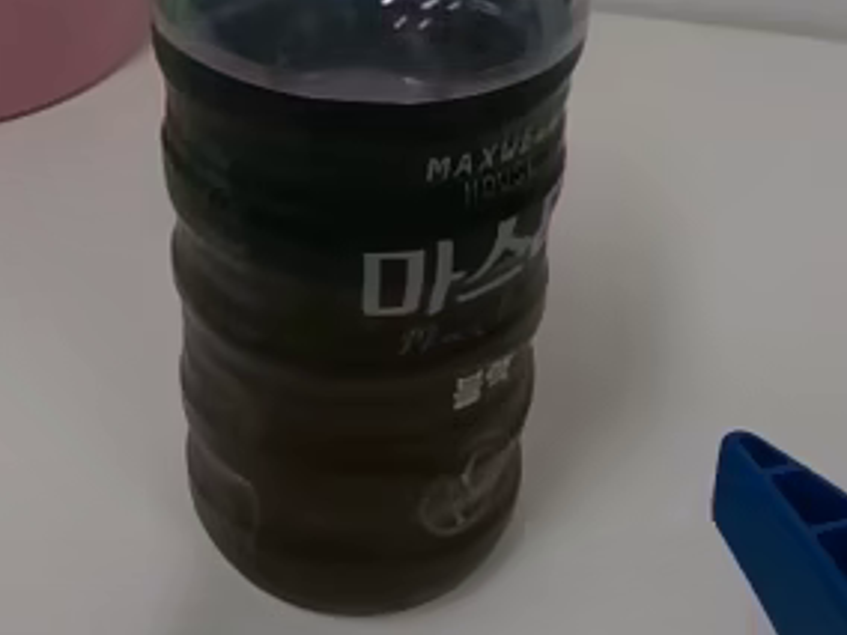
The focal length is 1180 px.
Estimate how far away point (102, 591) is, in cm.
23.1
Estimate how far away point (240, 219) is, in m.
0.18
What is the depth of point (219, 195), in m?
0.18
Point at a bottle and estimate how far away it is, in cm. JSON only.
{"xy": [368, 58], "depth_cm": 16.0}
